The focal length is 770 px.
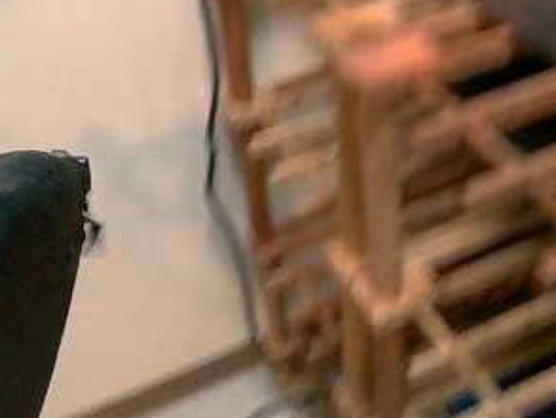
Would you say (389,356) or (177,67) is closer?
(389,356)

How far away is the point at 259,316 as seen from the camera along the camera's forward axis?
35.88 inches

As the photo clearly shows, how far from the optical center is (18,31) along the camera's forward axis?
579 mm

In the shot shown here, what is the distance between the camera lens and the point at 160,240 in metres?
0.778

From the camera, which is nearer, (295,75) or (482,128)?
(482,128)

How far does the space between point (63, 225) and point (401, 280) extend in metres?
0.422

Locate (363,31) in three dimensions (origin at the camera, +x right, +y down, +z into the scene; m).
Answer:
(0.045, -0.095, 0.404)

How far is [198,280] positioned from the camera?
83.5cm

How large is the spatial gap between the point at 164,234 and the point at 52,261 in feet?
2.267

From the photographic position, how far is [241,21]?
2.020ft

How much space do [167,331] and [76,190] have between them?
78.7cm

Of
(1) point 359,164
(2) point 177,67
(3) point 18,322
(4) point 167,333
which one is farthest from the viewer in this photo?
(4) point 167,333

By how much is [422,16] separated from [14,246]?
1.207 ft

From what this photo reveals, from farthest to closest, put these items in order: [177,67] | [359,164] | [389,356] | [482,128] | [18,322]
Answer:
[177,67]
[389,356]
[359,164]
[482,128]
[18,322]

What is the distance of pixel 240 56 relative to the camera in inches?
25.11

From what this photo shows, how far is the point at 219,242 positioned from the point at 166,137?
0.156 meters

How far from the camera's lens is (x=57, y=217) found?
0.090 meters

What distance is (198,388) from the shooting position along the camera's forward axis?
0.972 m

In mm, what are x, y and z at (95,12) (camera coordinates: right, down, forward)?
(-144, -154, 594)

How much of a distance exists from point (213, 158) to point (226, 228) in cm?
9.9

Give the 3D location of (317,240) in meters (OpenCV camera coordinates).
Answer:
(0.039, 0.030, 0.785)

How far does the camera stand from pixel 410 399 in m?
0.621

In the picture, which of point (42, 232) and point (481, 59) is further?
point (481, 59)
